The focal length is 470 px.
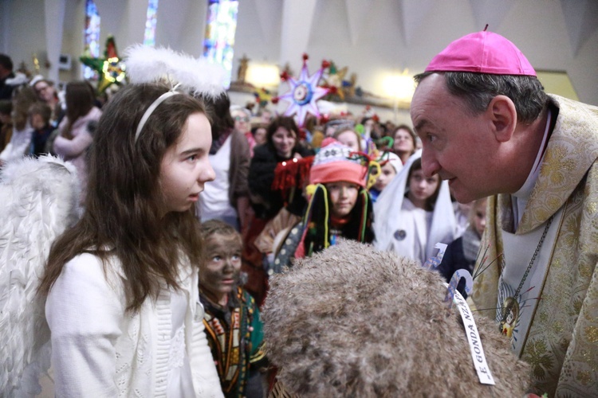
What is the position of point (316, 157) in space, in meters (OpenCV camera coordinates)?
(0.13, -0.32, 3.52)

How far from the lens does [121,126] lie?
1.53 m

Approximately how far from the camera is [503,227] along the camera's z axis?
59.9 inches

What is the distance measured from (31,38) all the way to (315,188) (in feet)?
26.5

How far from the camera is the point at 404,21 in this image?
7.68 m

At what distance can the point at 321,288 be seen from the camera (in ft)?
2.62

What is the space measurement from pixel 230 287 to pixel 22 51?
10.5 metres

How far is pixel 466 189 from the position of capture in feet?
4.33

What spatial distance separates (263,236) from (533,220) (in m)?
2.75

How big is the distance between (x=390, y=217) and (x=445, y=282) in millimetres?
2488

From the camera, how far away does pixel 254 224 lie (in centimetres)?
420

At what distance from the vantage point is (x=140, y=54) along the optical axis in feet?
5.74

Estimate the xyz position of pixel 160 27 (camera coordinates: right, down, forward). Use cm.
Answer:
(-167, -207, 561)

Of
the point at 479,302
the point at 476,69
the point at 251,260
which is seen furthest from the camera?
the point at 251,260

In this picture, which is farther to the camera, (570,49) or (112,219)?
(570,49)

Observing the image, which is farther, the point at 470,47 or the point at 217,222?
the point at 217,222

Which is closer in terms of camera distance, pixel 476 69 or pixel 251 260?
pixel 476 69

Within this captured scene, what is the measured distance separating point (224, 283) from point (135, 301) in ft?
3.41

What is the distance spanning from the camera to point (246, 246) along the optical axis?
4055 mm

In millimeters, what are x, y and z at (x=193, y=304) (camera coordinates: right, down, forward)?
(-402, 402, 1771)

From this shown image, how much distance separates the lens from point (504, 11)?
266 cm

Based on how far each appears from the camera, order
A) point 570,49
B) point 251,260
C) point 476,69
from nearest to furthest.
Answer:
point 476,69, point 570,49, point 251,260

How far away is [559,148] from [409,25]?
6543 millimetres
